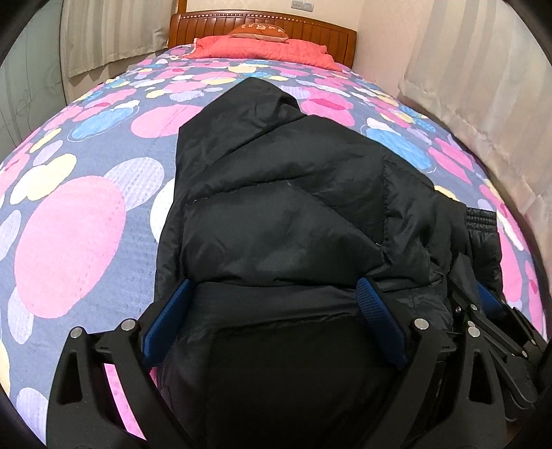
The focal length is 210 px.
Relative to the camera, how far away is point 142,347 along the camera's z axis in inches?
2.11

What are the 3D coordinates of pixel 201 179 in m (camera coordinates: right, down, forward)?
(-0.042, -0.024, 0.111)

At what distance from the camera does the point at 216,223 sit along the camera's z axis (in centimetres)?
10.1

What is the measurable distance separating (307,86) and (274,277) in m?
0.600

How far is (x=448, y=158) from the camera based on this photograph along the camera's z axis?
1.274 feet

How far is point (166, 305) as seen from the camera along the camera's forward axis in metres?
0.078

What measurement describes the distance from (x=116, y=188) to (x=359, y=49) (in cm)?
181.4

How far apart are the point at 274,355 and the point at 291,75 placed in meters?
0.778

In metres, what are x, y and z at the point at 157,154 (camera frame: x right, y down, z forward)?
(-0.148, -0.086, 0.224)

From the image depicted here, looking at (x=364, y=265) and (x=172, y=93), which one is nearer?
(x=364, y=265)

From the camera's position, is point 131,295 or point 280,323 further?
point 131,295

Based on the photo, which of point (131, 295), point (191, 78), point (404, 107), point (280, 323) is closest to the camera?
point (280, 323)

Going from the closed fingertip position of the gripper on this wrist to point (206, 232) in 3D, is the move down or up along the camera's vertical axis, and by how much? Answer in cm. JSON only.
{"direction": "up", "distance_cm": 3.0}

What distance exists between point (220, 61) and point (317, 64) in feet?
1.781

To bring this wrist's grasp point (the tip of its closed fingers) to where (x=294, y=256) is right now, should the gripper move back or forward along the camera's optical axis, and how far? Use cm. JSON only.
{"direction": "back", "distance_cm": 3.3}

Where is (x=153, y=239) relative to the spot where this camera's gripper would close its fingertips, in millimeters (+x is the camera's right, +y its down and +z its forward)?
(-103, -21, 24)

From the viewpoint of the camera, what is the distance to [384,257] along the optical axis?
10.4 cm

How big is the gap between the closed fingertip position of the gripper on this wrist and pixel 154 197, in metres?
0.145

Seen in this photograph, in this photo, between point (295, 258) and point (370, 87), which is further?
point (370, 87)

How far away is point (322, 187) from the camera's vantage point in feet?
0.341

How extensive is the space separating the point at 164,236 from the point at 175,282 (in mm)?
28

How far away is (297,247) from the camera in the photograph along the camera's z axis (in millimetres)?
98

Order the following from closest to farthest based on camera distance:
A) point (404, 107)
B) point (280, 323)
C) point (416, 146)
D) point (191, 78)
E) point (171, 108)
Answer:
point (280, 323)
point (171, 108)
point (416, 146)
point (191, 78)
point (404, 107)

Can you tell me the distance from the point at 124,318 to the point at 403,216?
0.189m

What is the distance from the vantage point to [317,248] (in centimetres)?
9.8

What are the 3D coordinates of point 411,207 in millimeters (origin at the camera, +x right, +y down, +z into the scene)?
(75, -9, 102)

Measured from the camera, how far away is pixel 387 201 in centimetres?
10.4
